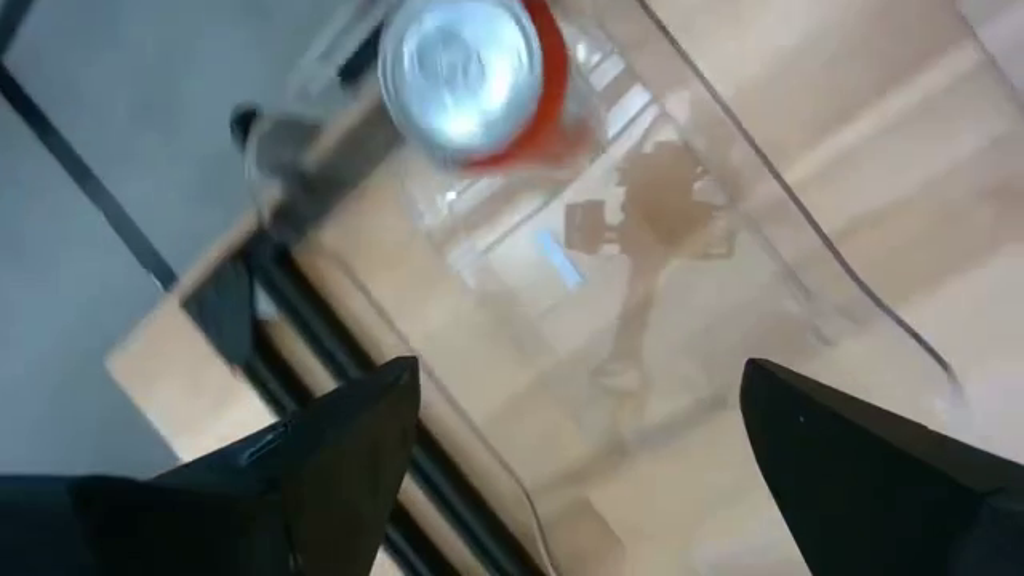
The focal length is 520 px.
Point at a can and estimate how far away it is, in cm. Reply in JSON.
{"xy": [474, 53], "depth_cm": 16.4}
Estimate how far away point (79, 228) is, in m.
1.301
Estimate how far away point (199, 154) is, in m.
1.167
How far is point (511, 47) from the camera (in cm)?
16.2
